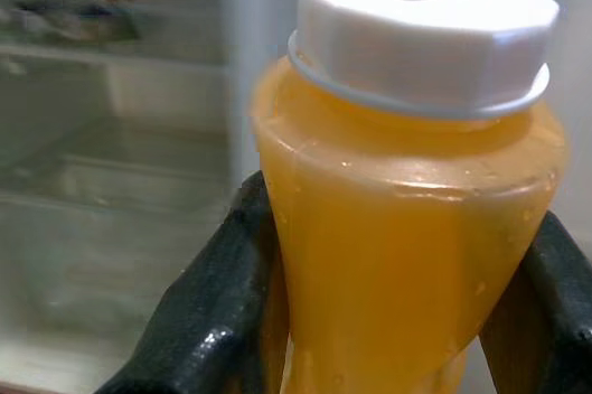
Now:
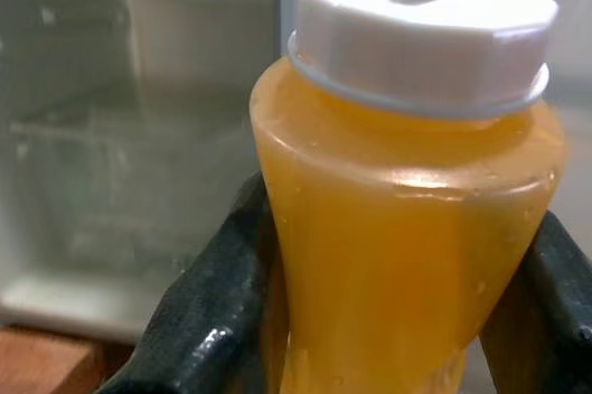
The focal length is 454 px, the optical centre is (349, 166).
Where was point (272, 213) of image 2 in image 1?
on the gripper
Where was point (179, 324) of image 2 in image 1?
on the gripper
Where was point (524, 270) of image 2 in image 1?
on the gripper
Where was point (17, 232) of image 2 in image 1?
out of view
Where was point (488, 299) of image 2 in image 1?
on the gripper
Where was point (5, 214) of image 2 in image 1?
out of view
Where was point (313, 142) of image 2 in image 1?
moved
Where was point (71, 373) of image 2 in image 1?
out of view
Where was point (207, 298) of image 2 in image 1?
on the gripper
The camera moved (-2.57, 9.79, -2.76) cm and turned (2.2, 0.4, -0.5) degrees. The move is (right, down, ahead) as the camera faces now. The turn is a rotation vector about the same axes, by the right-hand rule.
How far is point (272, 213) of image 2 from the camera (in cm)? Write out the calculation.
Same point in image 1: it moves with the camera, so can't triangulate
Depth by eye ≈ 6.8 cm
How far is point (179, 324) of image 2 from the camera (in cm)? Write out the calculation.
Same point in image 1: it moves with the camera, so can't triangulate
Depth by eye ≈ 5.5 cm
